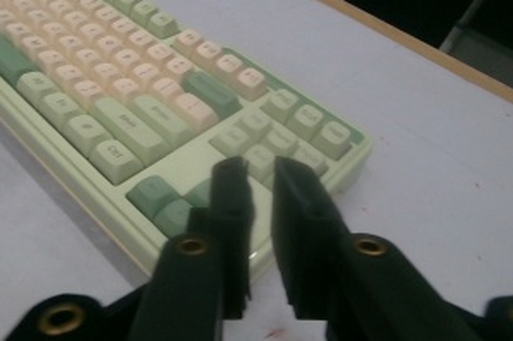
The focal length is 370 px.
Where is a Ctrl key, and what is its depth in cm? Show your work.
Location: (112, 158)
Edge pixels: (98, 144), (130, 176)
Size in the image = sqrt((130 - 98)^2 + (176 - 144)^2) = 45 px
Real size ≈ 2.2 cm
Depth = focal length * real size / size in the image = 370 * 2.2 / 45 = 18.1 cm
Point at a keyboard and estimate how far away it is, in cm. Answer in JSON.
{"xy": [132, 101], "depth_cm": 21.1}
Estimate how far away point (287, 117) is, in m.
0.226
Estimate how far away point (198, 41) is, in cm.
25.5
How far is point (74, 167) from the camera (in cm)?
18.4
